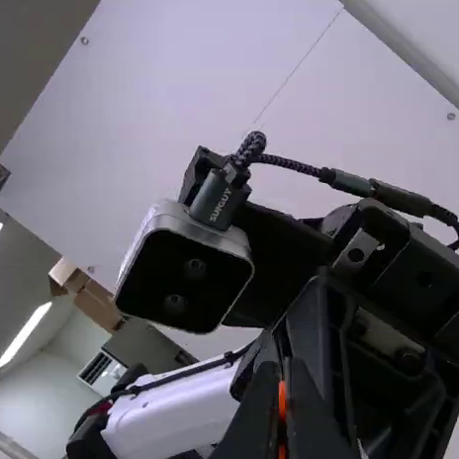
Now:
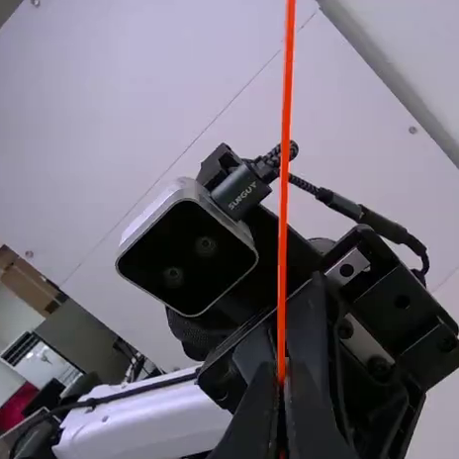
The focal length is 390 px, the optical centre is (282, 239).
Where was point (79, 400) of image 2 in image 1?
[126, 388]
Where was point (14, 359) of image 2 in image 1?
[91, 378]
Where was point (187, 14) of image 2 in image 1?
[216, 31]
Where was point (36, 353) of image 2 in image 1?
[109, 372]
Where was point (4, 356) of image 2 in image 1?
[82, 375]
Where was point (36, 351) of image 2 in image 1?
[109, 370]
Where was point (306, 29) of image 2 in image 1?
[332, 27]
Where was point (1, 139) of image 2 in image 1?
[61, 166]
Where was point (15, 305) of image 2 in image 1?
[88, 326]
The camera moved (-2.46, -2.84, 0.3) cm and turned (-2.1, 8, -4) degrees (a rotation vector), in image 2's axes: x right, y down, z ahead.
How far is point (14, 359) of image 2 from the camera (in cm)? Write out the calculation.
In image 1: (91, 378)
Lens distortion: small
Without the rotation = (91, 378) rotated by (2.1, -8, 4) degrees = (11, 357)
Parallax in x = 11 - 14 = -3 px, too small to triangulate
Depth: about 483.5 cm
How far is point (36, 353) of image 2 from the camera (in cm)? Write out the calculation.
In image 1: (109, 372)
Lens distortion: small
Without the rotation = (109, 372) rotated by (2.1, -8, 4) degrees = (32, 351)
Parallax in x = 32 - 36 = -4 px, too small to triangulate
Depth: about 486.7 cm
